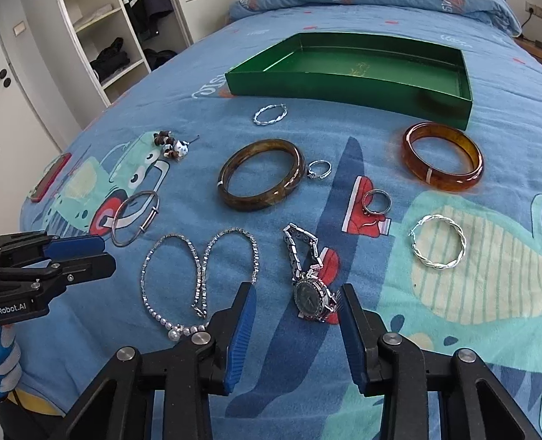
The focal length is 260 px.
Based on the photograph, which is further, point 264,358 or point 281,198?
point 281,198

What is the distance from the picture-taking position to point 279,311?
0.15 metres

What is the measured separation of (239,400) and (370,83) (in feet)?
0.93

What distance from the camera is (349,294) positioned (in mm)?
104

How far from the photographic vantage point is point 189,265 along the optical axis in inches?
7.27

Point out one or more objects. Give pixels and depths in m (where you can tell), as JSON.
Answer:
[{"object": "silver wristwatch", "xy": [311, 284], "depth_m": 0.136}, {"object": "amber bangle", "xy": [442, 157]}, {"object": "twisted silver bracelet", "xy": [438, 248]}, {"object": "red phone", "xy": [49, 178]}, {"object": "dark brown bangle", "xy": [261, 180]}]

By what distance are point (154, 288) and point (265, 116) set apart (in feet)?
0.68

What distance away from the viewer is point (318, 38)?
385 mm

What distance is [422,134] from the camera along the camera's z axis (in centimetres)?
19.2

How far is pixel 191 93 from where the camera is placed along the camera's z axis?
0.39 m

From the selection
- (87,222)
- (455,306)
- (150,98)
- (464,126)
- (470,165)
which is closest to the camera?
(455,306)

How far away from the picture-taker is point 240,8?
108.9 cm

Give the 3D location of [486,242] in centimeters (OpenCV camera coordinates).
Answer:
(14.3, 1.5, 12.6)

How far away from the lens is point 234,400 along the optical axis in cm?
12.2

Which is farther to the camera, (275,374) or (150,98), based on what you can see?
(150,98)

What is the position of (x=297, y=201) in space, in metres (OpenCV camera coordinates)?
(0.019, -0.013, 0.188)

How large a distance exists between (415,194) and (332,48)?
1.211ft

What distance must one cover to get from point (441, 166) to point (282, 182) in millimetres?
130
